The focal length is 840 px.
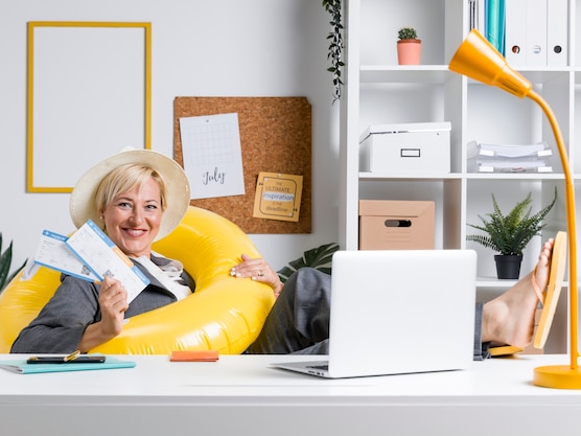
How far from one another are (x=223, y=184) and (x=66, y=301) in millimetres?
1356

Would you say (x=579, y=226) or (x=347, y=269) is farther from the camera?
(x=579, y=226)

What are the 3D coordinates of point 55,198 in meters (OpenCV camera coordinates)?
(-0.97, -0.08, 3.46)

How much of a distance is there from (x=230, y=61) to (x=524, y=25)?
3.87 ft

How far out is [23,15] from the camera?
347 centimetres

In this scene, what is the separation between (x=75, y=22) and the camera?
346cm

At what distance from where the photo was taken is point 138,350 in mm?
2086

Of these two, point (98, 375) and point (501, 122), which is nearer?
point (98, 375)

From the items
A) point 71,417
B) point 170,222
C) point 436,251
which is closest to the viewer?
point 71,417

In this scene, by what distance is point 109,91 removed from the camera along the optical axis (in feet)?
11.4

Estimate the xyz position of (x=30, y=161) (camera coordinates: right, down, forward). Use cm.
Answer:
(-107, -23, 345)

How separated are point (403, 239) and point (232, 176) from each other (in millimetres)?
778

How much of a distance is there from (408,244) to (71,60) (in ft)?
5.17

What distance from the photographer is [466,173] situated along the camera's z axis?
10.4 feet

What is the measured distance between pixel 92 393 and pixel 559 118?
8.22 ft

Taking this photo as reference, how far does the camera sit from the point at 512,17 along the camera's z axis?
3.19 m

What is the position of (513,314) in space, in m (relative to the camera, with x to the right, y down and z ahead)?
(0.48, 0.20, 1.79)

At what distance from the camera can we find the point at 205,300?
7.81 feet

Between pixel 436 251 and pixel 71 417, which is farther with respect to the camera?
pixel 436 251

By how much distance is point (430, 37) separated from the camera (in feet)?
11.5

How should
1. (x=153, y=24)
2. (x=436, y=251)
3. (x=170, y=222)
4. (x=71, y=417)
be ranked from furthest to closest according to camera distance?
(x=153, y=24), (x=170, y=222), (x=436, y=251), (x=71, y=417)

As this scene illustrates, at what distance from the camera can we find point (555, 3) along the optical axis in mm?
3190

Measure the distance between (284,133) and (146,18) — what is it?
0.75m
